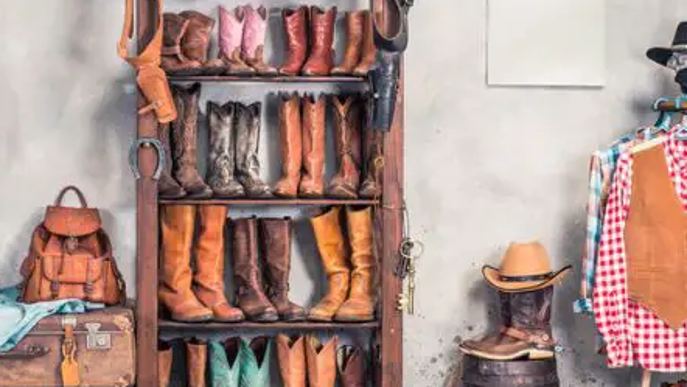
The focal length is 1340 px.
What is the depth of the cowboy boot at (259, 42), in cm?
523.8
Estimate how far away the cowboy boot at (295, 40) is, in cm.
525.8
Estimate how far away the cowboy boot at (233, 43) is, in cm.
522.7
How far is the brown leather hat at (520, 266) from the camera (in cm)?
526.6
